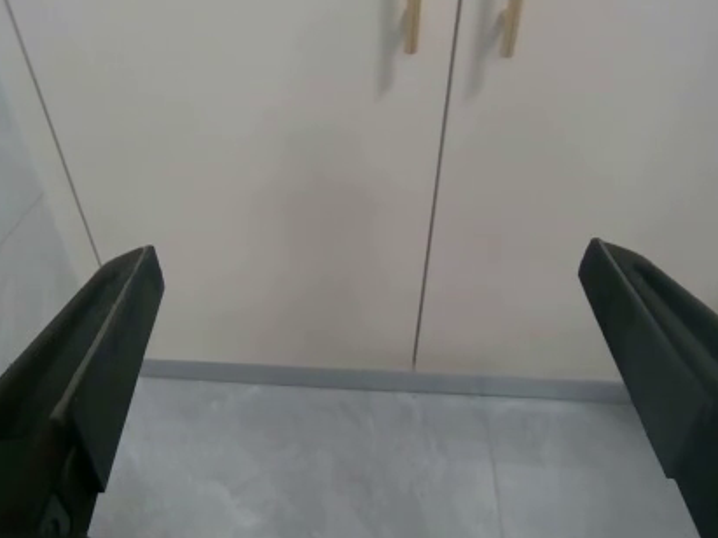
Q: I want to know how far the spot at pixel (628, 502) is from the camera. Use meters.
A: 0.743
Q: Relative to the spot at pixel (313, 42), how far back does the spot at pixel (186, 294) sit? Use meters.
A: 0.202
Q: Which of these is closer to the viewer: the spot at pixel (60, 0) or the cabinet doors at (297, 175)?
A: spot at pixel (60, 0)
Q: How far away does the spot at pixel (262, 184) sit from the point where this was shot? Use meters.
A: 0.582
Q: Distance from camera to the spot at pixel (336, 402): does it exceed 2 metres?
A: no
